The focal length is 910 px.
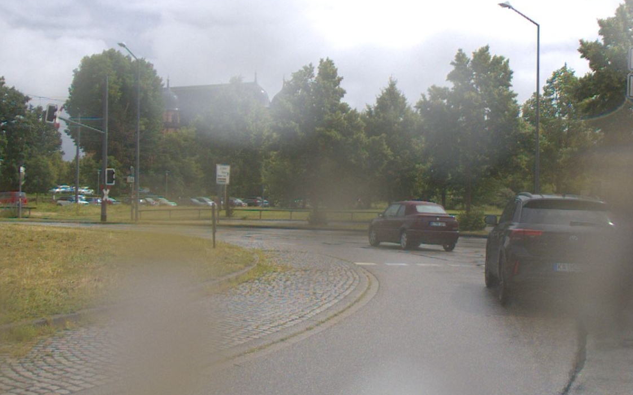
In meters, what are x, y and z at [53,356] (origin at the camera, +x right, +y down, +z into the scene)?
(-2.14, 1.24, 7.51)

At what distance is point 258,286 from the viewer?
13144mm

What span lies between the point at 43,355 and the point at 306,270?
8.76 meters

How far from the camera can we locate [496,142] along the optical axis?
149 feet

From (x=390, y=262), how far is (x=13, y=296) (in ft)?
37.6

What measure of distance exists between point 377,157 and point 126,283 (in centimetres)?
4168

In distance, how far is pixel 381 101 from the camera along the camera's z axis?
59908 mm

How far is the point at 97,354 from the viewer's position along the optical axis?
7.79 meters

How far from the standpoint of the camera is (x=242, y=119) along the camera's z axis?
212ft

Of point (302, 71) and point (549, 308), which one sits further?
point (302, 71)

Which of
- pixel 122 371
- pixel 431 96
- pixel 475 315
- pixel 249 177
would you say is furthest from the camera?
pixel 249 177

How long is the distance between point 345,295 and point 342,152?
40.4 metres

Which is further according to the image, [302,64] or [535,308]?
[302,64]

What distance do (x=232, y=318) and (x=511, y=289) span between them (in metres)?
4.15

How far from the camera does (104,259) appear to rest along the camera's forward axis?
51.0 feet

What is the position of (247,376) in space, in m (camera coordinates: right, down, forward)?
(-0.55, 1.37, 7.36)

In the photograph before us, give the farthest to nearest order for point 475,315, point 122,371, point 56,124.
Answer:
point 56,124 > point 475,315 > point 122,371

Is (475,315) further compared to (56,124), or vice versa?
(56,124)

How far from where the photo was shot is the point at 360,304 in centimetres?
1206

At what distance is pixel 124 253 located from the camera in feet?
58.1

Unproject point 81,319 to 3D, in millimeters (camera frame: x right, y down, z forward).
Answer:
(-2363, 1175, 9256)

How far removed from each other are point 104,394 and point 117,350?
1472 mm

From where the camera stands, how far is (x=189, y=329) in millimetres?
9200
